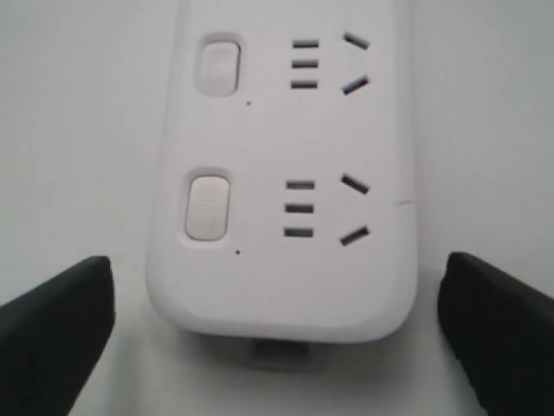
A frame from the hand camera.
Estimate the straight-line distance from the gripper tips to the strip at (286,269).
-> 15 mm.
